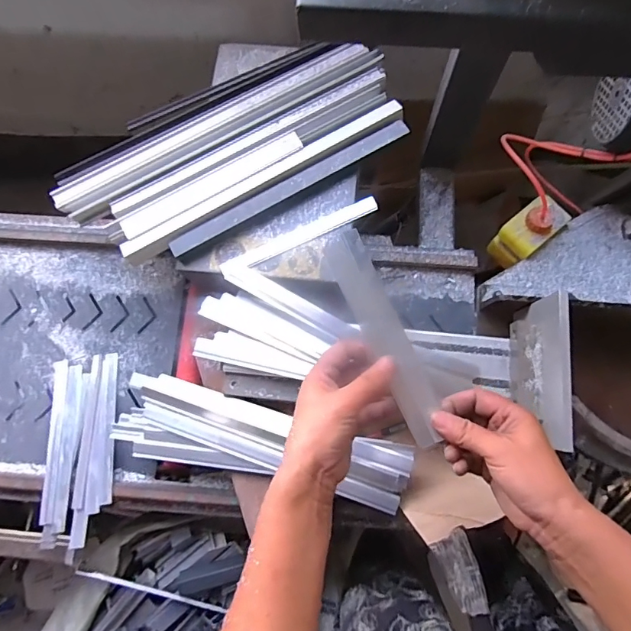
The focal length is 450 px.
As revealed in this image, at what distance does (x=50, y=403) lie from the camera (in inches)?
27.21

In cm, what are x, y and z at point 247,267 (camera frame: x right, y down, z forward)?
(-8.6, -6.3, 58.5)

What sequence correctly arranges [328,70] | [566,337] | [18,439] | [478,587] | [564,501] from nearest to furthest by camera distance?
[564,501]
[478,587]
[566,337]
[328,70]
[18,439]

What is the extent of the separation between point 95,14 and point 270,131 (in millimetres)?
546

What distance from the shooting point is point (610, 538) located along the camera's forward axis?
0.319 metres

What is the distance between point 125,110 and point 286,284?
2.982 feet

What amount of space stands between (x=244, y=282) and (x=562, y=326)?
38.8 cm

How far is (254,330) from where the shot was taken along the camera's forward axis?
0.609m

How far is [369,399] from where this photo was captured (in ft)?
1.254

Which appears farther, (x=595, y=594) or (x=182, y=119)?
(x=182, y=119)

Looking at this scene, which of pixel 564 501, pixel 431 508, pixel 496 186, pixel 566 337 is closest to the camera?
pixel 564 501

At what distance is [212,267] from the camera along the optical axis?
598 millimetres

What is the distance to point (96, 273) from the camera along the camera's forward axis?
73.0cm

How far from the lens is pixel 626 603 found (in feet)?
1.031

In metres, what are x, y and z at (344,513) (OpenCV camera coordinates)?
(0.040, 0.269, 0.629)

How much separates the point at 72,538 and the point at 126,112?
101.9 cm

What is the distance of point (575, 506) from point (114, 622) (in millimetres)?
677

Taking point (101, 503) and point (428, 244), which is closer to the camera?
point (101, 503)

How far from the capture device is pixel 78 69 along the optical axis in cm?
105.4

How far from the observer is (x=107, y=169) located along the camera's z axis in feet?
2.041

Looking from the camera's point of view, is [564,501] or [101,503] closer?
[564,501]

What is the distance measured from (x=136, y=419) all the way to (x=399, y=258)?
1.430 ft

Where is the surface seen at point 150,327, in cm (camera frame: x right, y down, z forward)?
(-25.1, 1.6, 71.2)
